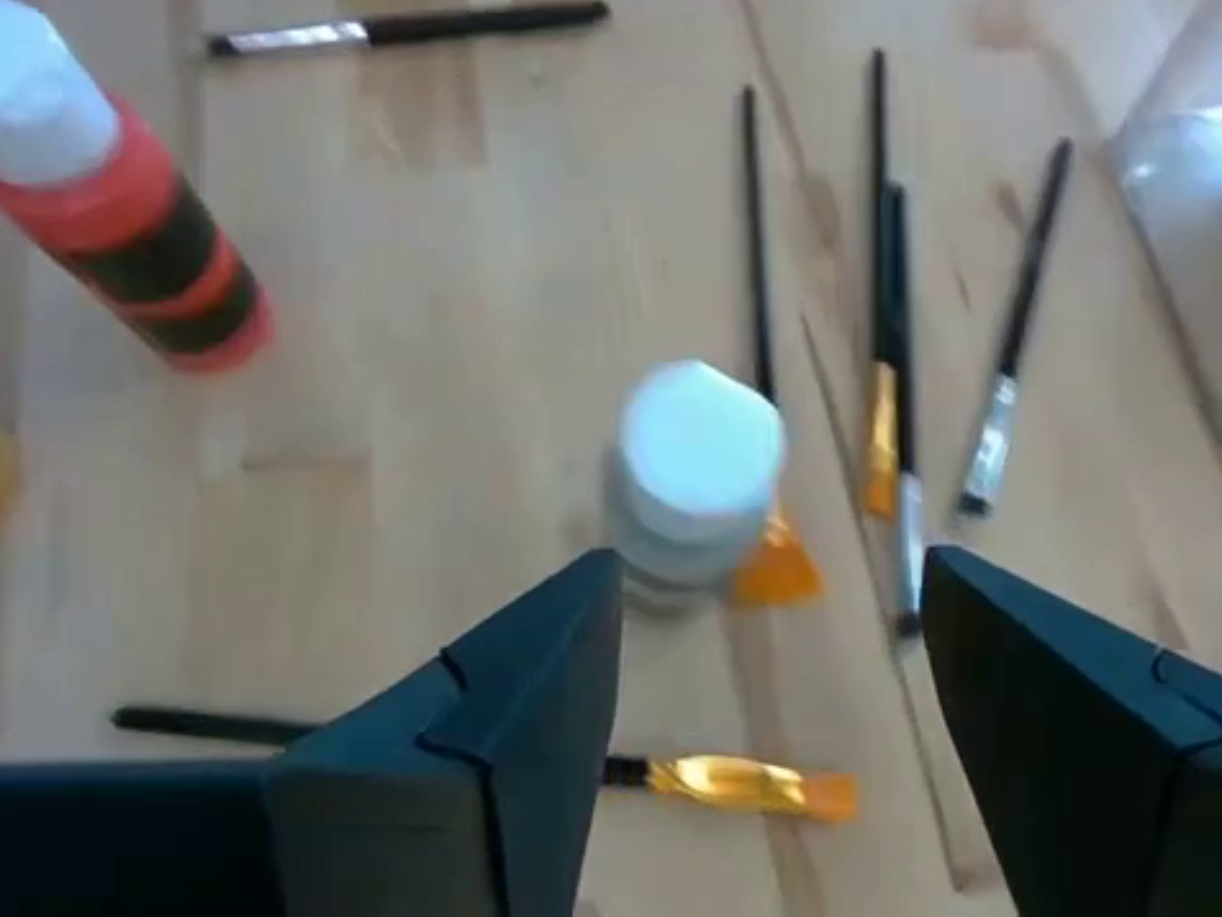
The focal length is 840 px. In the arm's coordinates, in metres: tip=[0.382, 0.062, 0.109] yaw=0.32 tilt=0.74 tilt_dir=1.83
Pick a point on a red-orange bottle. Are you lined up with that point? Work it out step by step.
Red-orange bottle: pixel (116, 183)
Spot straight below the gripper: (726, 688)
Error right in the image: about -0.131 m
Error up in the image: about 0.089 m
Image right, in the arm's axes = (cos(yaw), sin(yaw)) = (cos(0.32), sin(0.32)) = (0.949, 0.315)
Image up, in the arm's axes = (-sin(yaw), cos(yaw)) = (-0.315, 0.949)
Move = error right * image right + error up * image up = -0.131 * (0.949, 0.315) + 0.089 * (-0.315, 0.949) = (-0.152, 0.043) m
New position = tip + move = (0.382, 0.062) + (-0.152, 0.043) = (0.230, 0.105) m
Length of the move = sqrt((-0.152)^2 + 0.043^2) = 0.158 m
Lined up (within 0.02 m)? 0.158 >= 0.02, so no
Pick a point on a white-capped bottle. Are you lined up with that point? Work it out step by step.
White-capped bottle: pixel (697, 481)
Spot straight below the gripper: (726, 688)
Error right in the image: about -0.012 m
Error up in the image: about 0.022 m
Image right, in the arm's axes = (cos(yaw), sin(yaw)) = (cos(0.32), sin(0.32)) = (0.949, 0.315)
Image up, in the arm's axes = (-sin(yaw), cos(yaw)) = (-0.315, 0.949)
Move = error right * image right + error up * image up = -0.012 * (0.949, 0.315) + 0.022 * (-0.315, 0.949) = (-0.018, 0.017) m
New position = tip + move = (0.382, 0.062) + (-0.018, 0.017) = (0.364, 0.079) m
Length of the move = sqrt((-0.018)^2 + 0.017^2) = 0.025 m
Lined up (within 0.02 m)? 0.025 >= 0.02, so no
